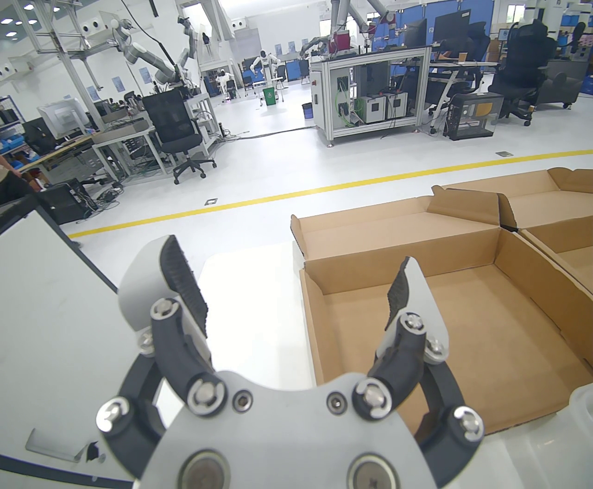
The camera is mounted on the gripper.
Depth estimate for point column 449, row 155, please. Give it in feet. 7.2 feet
So how far away from us is point column 60, row 106 in this picture (feet)? 8.8 feet
Nearer to camera: point column 196, row 220, or point column 154, row 189? point column 196, row 220
Next, the distance between point column 82, row 447 and point column 196, row 220. Give it in feet. 6.2 feet
From where this photo was taken, how far away is point column 438, row 22 (feet)? 7.3 feet
What is the true 3D distance from point column 438, row 22 to point column 449, row 155 (feet)? 5.1 feet
